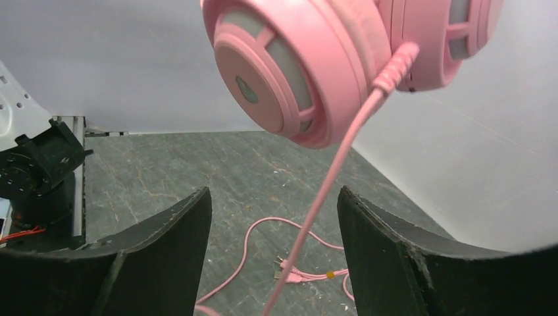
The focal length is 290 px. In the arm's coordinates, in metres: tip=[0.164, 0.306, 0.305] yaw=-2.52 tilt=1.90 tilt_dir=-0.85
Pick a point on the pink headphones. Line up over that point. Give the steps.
Pink headphones: pixel (304, 51)
Where the gripper would land: (274, 190)
Gap right in the image ≈ -0.007 m (measured in the arm's xy plane; from this camera angle, the point appears right of the landing spot)
Gap up in the image ≈ -0.007 m (measured in the arm's xy plane; from this camera angle, the point appears above the landing spot)
Image right, in the arm's axes = (cos(yaw), sin(yaw)) = (cos(-2.52), sin(-2.52)) = (-0.813, -0.582)
Image up, in the arm's axes = (-sin(yaw), cos(yaw)) = (0.582, -0.813)
Move = gap right × image right + gap up × image up = -0.007 × (-0.813, -0.582) + (-0.007) × (0.582, -0.813) = (0.002, 0.010) m
Target = tip + move = (0.164, 0.306) + (0.002, 0.010) = (0.166, 0.316) m
Length of the move = √(0.002² + 0.010²) = 0.010 m
Lined up to begin with (within 0.02 m)? 0.010 < 0.02, so yes
